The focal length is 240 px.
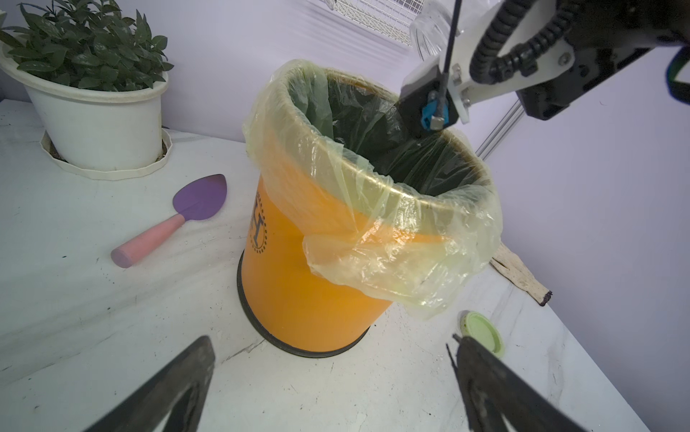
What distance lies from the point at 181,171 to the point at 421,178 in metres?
0.42

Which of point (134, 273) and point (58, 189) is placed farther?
point (58, 189)

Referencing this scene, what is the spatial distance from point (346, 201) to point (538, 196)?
0.78 metres

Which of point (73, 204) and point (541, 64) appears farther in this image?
point (73, 204)

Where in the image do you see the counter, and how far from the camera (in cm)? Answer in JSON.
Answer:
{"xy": [111, 336], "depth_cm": 26.0}

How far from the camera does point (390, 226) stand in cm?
15.6

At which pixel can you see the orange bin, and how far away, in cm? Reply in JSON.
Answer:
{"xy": [298, 273], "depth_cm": 23.0}

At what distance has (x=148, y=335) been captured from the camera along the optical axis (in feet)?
0.90

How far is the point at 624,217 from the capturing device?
1.797ft

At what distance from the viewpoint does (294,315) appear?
268 millimetres

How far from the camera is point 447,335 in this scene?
1.419 feet

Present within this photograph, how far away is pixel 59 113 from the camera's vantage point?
303 millimetres

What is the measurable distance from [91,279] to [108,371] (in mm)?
107

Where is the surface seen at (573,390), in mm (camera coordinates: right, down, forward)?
(444, 314, 458)

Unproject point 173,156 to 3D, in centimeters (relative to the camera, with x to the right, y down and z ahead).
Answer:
(-31.8, -10.1, 46.3)

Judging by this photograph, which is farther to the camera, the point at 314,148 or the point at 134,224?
the point at 134,224

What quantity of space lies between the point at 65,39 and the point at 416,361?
60.3 centimetres

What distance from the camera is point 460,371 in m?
0.10

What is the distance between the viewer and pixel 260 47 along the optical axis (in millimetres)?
488
